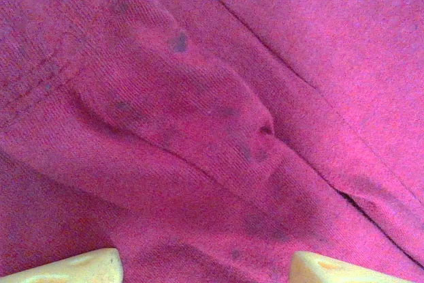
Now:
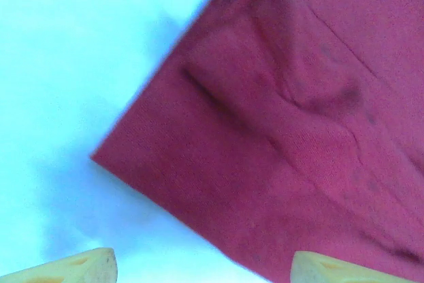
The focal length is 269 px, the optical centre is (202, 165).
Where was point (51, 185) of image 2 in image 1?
out of view
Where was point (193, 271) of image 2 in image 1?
out of view
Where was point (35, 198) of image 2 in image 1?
out of view
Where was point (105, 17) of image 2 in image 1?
out of view
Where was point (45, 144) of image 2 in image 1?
out of view
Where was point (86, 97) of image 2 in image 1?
out of view
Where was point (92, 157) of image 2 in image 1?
out of view
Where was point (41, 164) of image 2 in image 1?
out of view
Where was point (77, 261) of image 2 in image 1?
on the gripper
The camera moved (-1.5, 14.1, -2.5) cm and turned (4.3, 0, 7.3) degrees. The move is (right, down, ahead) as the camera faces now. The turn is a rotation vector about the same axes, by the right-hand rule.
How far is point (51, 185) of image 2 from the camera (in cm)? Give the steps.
In image 1: out of view, so can't triangulate
Depth ~ 10.0 cm
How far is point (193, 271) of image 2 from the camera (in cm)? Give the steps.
In image 1: out of view, so can't triangulate
Depth ~ 12.0 cm
